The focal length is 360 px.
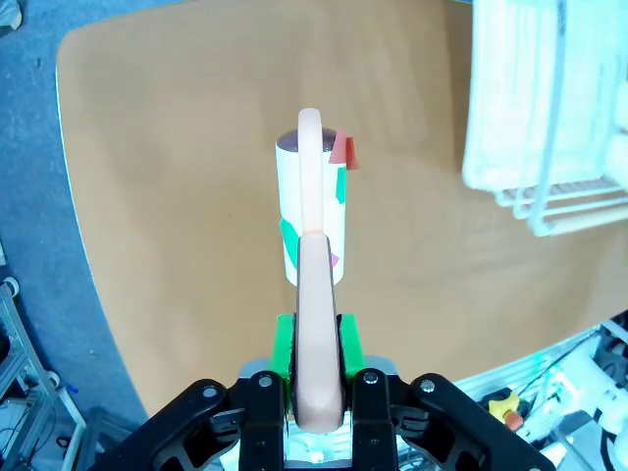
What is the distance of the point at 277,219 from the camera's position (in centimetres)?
41.3

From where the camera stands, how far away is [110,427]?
1.35 meters

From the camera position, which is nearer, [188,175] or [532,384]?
[188,175]

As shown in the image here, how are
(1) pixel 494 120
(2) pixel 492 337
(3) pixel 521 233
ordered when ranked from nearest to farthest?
(1) pixel 494 120 < (3) pixel 521 233 < (2) pixel 492 337

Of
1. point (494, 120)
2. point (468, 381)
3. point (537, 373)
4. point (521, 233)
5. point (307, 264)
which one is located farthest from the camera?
point (537, 373)

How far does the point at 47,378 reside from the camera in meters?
1.21

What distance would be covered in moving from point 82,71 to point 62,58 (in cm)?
3.7

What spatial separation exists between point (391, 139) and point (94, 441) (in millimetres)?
1783

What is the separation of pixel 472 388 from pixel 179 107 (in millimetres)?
759

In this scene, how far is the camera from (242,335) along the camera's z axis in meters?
0.45

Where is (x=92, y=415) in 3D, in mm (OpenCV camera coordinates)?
(-1057, 836, 1326)

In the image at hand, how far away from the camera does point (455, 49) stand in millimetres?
379

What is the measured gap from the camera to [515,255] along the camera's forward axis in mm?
495

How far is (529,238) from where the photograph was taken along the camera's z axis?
0.49 m

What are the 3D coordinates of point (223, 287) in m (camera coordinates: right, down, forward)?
(-0.111, 0.057, 0.427)

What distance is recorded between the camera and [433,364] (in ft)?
1.75

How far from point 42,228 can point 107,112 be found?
1.02 m

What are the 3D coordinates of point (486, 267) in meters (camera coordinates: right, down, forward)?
(0.258, 0.039, 0.489)

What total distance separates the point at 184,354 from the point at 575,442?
1.28 metres

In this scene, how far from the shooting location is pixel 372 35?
36.1cm

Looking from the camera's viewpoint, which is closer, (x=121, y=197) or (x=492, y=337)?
(x=121, y=197)

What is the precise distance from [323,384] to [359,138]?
0.34 m

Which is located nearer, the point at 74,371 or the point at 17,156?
the point at 17,156
